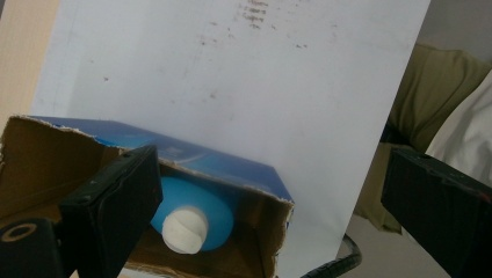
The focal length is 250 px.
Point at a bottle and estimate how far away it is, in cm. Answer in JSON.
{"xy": [192, 221], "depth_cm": 18.1}
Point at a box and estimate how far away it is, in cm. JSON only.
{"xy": [57, 148], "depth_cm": 26.9}
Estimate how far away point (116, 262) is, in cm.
6.8
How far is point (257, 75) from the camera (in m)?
0.366
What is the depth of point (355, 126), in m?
0.375
